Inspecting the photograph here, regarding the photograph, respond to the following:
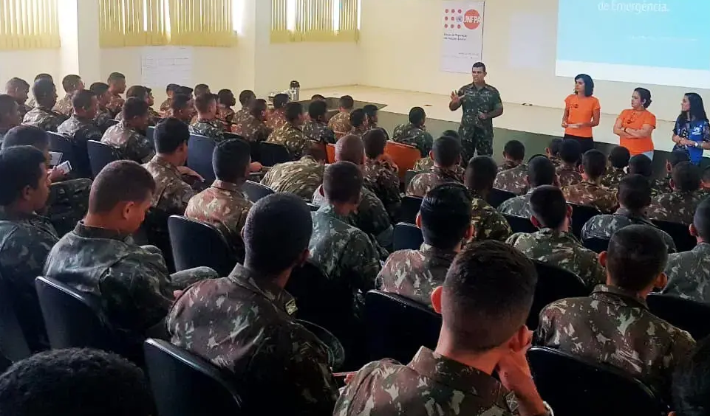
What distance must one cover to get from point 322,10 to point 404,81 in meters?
1.97

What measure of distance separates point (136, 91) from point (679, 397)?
21.0 feet

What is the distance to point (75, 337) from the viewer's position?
2.34 meters

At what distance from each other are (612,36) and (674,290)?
8138mm

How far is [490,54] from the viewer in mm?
12521

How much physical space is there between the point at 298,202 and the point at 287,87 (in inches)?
422

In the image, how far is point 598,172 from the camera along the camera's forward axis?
4947 millimetres

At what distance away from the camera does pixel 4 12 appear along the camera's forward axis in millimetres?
9061

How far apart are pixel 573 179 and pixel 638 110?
234cm

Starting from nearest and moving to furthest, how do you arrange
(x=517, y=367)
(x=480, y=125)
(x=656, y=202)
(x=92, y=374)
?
(x=92, y=374) < (x=517, y=367) < (x=656, y=202) < (x=480, y=125)

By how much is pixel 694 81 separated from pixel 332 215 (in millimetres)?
7718

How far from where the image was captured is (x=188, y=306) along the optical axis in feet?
6.93

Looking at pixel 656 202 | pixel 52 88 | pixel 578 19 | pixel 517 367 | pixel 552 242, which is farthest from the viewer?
pixel 578 19

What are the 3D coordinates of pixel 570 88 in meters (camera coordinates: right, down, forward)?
(3.34, -1.85, 11.50)

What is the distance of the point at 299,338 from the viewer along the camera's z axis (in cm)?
195

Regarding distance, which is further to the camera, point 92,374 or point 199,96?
point 199,96

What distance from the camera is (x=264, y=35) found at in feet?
39.4

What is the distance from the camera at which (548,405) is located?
2.08m

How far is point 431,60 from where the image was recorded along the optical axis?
13.4m

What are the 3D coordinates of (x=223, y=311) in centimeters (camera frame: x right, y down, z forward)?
(-35, 28, 203)

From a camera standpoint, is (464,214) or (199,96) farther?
(199,96)

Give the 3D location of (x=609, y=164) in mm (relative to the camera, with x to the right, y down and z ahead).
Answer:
(2093, -355, 6089)

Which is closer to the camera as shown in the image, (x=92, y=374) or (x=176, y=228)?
(x=92, y=374)
